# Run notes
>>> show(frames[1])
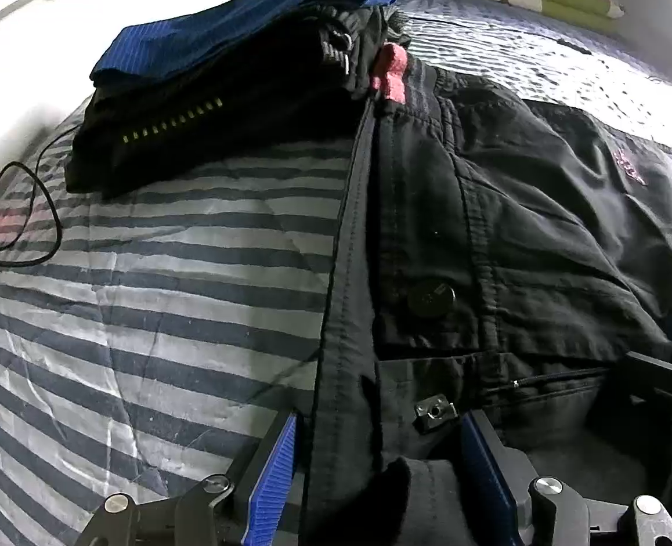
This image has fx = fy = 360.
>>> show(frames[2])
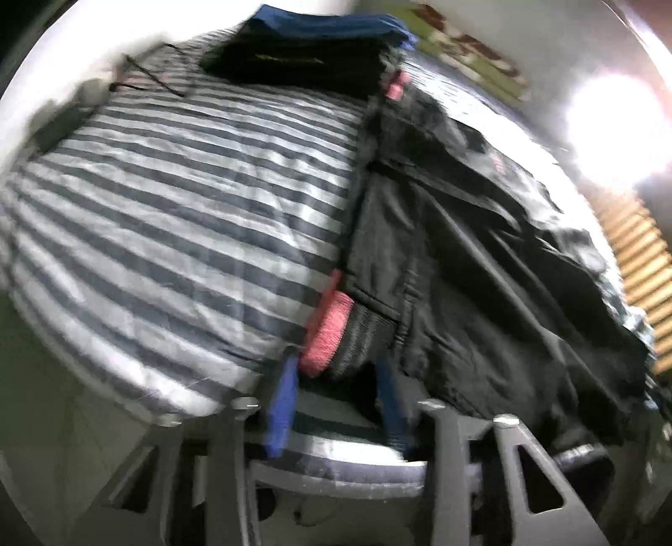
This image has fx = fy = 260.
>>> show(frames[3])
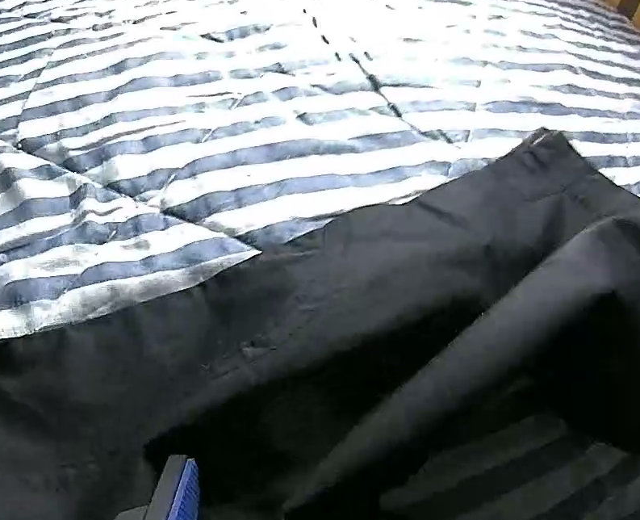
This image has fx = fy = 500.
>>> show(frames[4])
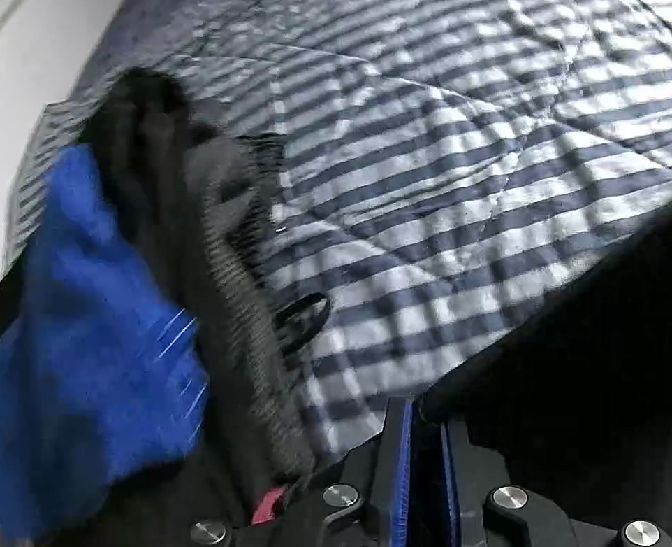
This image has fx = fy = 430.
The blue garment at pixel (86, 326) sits 125 mm from the camera.
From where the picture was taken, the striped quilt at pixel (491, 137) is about 206 mm away.
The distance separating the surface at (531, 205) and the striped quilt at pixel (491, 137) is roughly 46 mm.
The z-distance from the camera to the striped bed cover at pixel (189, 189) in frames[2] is 151 mm.
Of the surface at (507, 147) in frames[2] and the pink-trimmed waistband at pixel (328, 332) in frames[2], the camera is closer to the pink-trimmed waistband at pixel (328, 332) in frames[2].
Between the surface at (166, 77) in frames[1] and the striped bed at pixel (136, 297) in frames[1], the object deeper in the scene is the surface at (166, 77) in frames[1].
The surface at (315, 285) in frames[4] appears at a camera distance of 222 mm.
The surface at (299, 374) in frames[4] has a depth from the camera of 208 mm.
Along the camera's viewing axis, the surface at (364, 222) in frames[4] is 222 mm out.
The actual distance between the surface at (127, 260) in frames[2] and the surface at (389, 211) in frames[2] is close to 186 mm.
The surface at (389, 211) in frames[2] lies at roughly 189 mm from the camera.
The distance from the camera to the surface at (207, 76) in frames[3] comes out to 255 mm.
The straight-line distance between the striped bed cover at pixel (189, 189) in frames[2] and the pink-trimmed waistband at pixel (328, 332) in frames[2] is 135 mm.
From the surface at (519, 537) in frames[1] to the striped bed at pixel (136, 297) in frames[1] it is 183 mm.
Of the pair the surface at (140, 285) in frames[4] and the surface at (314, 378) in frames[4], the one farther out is the surface at (314, 378) in frames[4].
